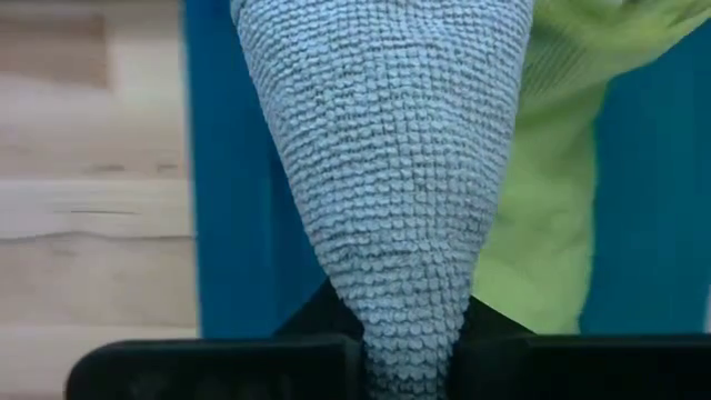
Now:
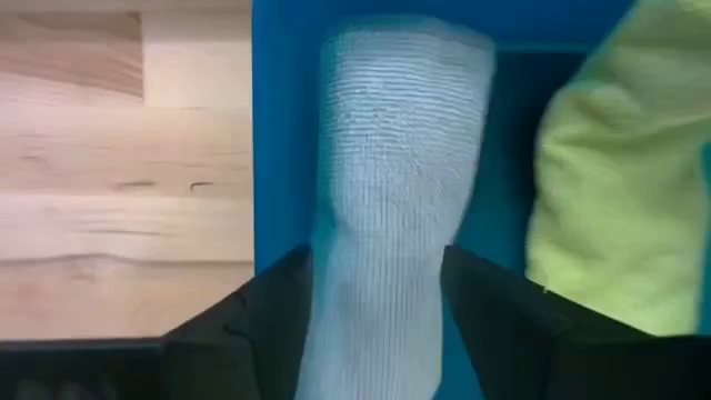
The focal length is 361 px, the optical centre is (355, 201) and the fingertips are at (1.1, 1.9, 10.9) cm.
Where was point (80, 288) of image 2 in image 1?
[65, 263]
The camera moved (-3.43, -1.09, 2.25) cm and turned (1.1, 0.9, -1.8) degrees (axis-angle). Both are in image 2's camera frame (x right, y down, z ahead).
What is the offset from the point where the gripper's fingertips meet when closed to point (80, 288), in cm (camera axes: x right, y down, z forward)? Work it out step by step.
Same point in image 1: (65, 263)
Lens distortion: small
Without the rotation = (65, 263) rotated by (-1.1, -0.9, 1.8) degrees = (53, 262)
Disparity in x = 53 − 80 = -27 px
Pixels from centre = 53 − 355 = -302 px
Depth = (focal length × move right − pixels from centre × move ahead) / disparity = (361 × (-3.43) − (-302) × 2.25) / (-27) = (-1238.23 − (-679.5)) / (-27) = -558.73 / (-27) = 20.7 cm
Right of the camera ≈ -16.0 cm
Down from the camera ≈ 5.0 cm
Offset = (right, down, depth) − fingertips = (-16.0, 5.0, 20.7) − (1.1, 1.9, 10.9) = (-17.1, 3.1, 9.8) cm
If I closed now, would that point be between the fingertips? no
